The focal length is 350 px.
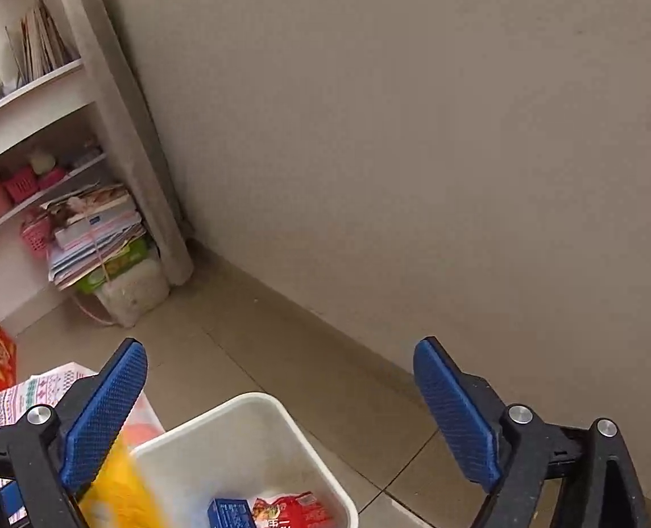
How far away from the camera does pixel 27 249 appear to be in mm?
931

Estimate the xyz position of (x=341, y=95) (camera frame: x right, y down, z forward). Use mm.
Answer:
(22, -194, 373)

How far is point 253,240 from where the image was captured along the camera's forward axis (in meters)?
0.742

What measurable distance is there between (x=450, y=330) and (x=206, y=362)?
566 millimetres

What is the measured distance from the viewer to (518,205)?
294 millimetres

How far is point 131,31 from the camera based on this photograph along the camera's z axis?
623 mm

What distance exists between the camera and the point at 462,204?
34.3 cm

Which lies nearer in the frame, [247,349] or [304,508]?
[304,508]

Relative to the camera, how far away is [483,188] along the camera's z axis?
31.4 cm

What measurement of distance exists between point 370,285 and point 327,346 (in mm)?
260

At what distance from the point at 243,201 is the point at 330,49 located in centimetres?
40.3

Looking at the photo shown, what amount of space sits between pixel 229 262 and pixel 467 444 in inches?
35.13

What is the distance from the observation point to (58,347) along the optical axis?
2.909ft

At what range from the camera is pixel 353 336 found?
64.6cm

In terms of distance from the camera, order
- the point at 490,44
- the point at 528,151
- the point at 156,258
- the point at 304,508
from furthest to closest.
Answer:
the point at 156,258 → the point at 304,508 → the point at 528,151 → the point at 490,44

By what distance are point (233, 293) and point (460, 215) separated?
2.376 feet

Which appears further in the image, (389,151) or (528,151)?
(389,151)

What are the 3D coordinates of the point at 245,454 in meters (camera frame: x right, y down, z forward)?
(-0.100, 0.261, 0.417)

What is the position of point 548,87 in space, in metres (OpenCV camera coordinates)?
(0.186, -0.136, 0.213)

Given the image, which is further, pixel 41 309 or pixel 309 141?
pixel 41 309

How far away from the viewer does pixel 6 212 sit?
74.6 cm

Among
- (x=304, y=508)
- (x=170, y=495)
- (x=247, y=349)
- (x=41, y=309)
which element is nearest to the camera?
(x=170, y=495)

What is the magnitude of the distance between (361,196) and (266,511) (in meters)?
0.479
